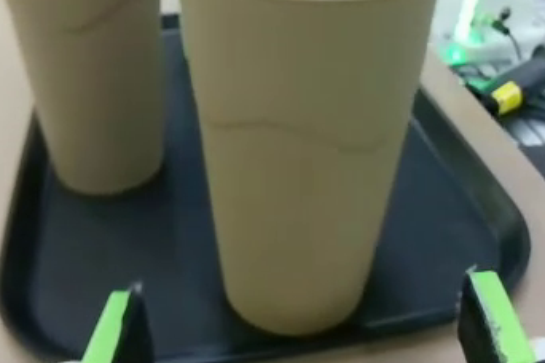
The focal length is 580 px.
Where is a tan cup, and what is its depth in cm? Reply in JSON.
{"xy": [309, 7], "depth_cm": 15.0}
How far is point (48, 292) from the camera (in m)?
0.253
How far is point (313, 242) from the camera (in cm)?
20.2
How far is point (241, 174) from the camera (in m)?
0.192
